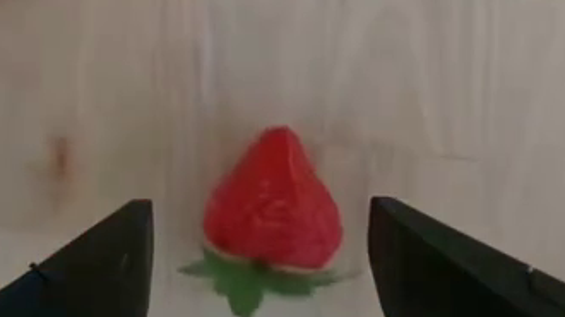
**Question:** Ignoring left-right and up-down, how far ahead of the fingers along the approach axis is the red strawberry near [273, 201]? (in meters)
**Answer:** 0.011 m.

